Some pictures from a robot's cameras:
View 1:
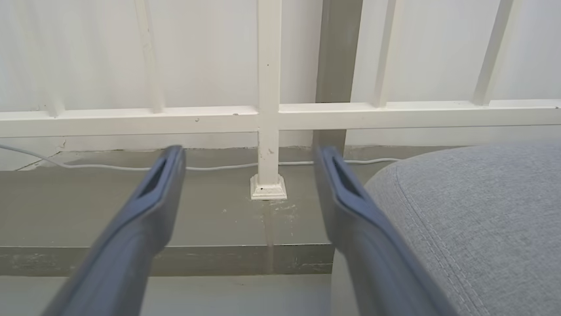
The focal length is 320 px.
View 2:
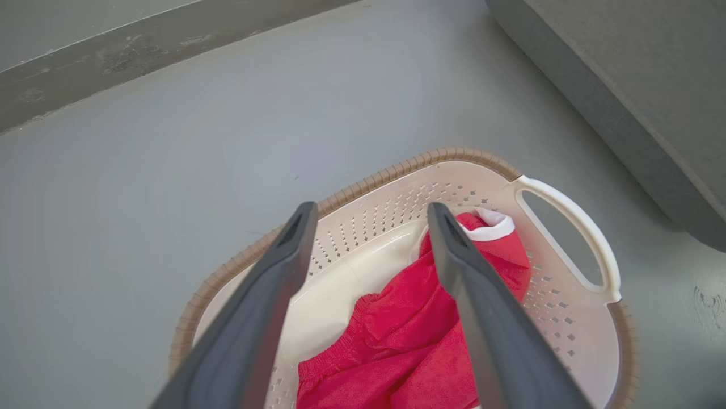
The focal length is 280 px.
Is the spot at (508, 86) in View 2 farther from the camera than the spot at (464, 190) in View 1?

yep

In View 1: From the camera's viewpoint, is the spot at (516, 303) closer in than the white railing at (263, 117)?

yep

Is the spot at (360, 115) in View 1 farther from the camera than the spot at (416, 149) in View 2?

yep

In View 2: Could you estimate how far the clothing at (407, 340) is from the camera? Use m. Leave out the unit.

0.273

